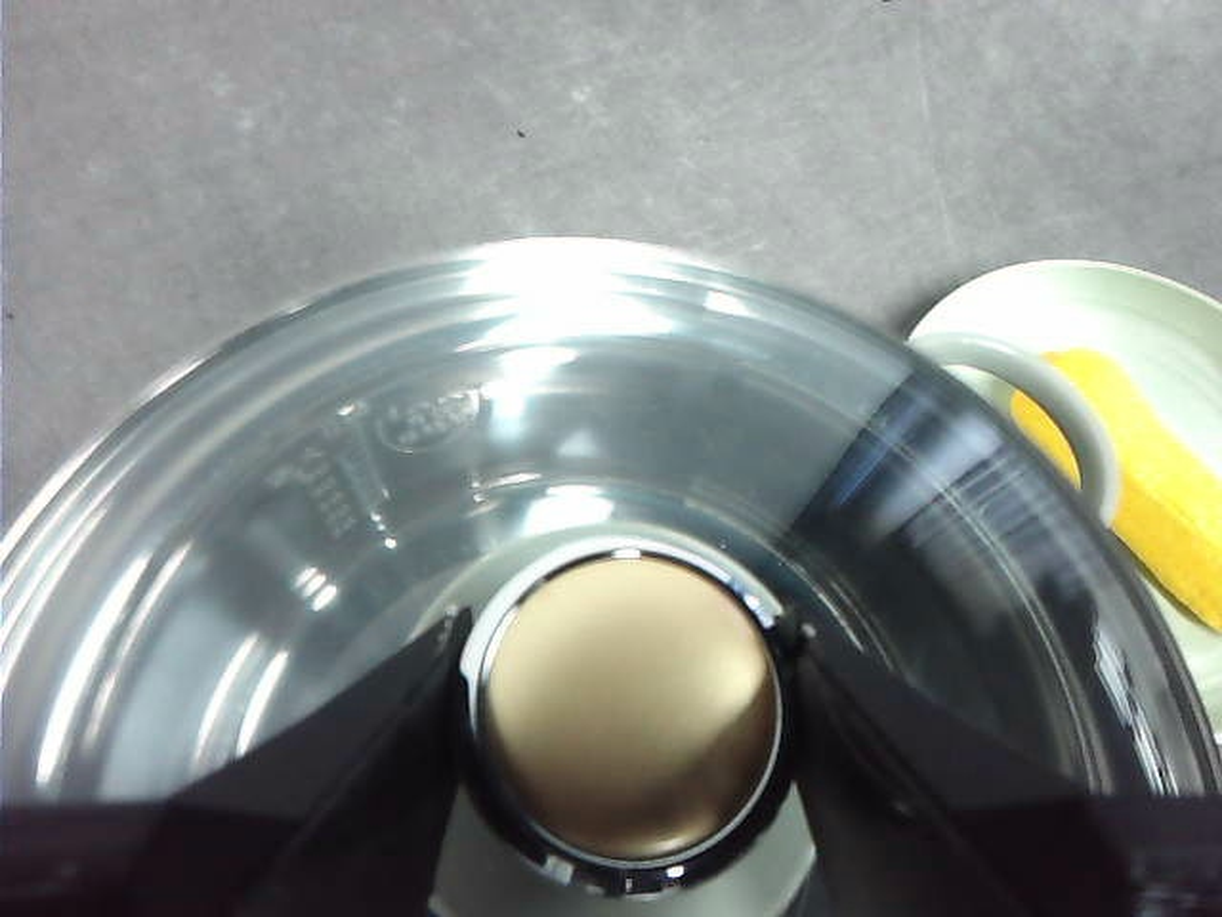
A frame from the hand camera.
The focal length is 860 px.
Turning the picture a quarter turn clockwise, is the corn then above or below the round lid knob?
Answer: below
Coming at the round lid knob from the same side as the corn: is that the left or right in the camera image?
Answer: right
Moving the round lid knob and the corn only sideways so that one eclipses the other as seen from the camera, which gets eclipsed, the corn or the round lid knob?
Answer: the corn
